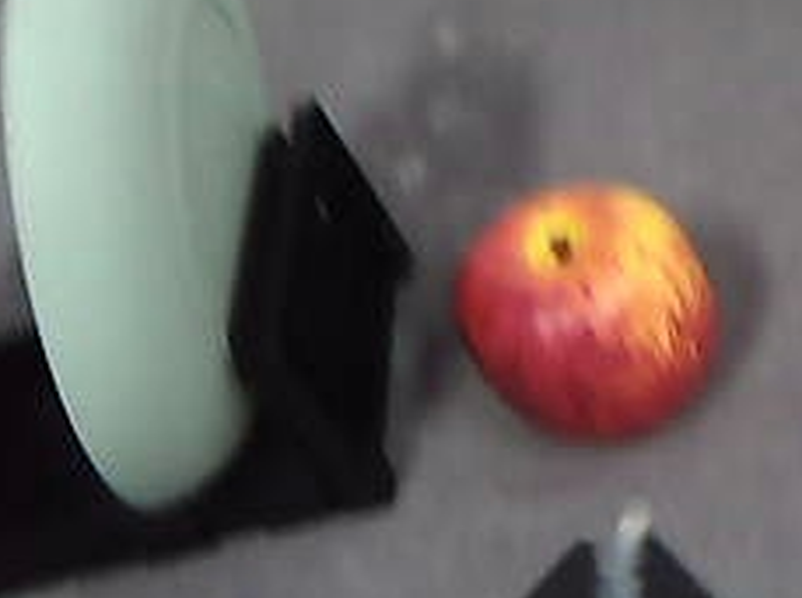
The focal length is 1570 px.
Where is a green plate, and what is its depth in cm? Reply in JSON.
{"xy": [141, 120], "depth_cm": 39.7}
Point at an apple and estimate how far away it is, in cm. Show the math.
Pixel: (583, 295)
Edge pixels: (532, 198), (648, 430)
Apparent span = sqrt((648 - 532)**2 + (430 - 198)**2) = 259 px
Actual span ~ 7.7 cm
Distance from the camera = focal length * actual span / apparent span = 1570 * 7.7 / 259 = 46.7 cm
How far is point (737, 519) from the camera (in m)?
0.448
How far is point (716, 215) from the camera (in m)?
0.536
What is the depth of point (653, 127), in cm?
57.9
